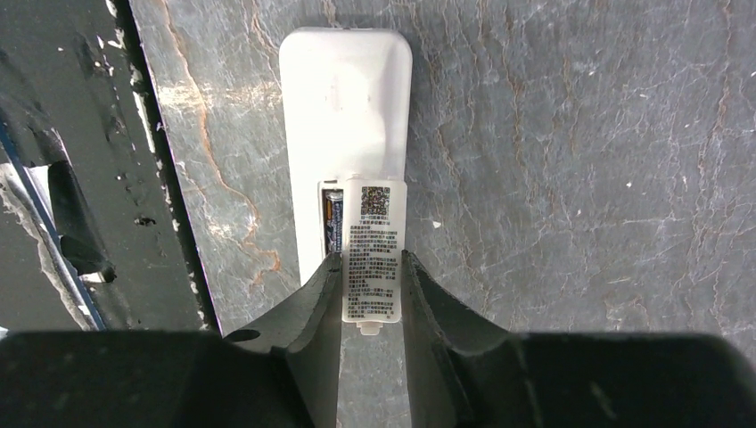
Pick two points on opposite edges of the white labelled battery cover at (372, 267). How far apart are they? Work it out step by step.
Physical size ≈ 6.4 cm
Edge pixels: (370, 335), (375, 180)
Size in the image = sqrt((375 - 370)^2 + (335 - 180)^2) = 155 px
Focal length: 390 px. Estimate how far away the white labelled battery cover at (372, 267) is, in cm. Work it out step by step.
Distance from the camera = focal length * physical size / size in the image = 390 * 6.4 / 155 = 16.1 cm
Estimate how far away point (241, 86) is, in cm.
15.8
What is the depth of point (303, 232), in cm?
17.3
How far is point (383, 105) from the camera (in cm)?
14.5
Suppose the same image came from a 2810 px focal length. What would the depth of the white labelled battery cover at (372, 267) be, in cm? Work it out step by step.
Distance from the camera = focal length * physical size / size in the image = 2810 * 6.4 / 155 = 116.0 cm
